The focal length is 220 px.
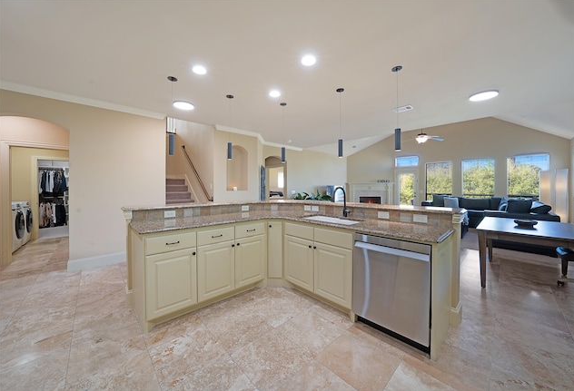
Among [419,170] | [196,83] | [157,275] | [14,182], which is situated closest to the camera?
[157,275]

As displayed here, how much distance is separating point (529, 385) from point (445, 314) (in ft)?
1.79

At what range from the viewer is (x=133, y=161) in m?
3.78

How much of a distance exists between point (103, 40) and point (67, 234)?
228 inches

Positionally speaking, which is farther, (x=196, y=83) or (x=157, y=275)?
(x=196, y=83)

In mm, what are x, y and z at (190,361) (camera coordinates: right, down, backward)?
(-703, 1206, -1608)

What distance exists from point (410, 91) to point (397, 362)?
317 cm

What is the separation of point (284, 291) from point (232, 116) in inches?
128

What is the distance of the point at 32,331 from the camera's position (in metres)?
1.93

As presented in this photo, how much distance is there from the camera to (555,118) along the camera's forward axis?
15.9 ft

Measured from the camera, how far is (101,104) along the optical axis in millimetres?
3445

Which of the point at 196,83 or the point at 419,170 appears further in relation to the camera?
the point at 419,170

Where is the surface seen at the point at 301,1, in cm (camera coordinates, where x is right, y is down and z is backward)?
(10, -140, -158)

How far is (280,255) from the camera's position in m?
2.70

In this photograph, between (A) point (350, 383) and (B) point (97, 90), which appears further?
(B) point (97, 90)

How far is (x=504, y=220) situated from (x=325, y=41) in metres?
4.00

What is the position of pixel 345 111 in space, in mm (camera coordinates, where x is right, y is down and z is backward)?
(1047, -1516, -3936)

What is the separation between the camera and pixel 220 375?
1.50 m

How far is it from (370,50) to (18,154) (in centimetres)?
698

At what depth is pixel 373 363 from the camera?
1.59 metres

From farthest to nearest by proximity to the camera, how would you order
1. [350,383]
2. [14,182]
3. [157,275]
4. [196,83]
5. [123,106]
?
[14,182], [123,106], [196,83], [157,275], [350,383]

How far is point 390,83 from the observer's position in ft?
9.23

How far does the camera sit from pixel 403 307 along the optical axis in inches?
67.5
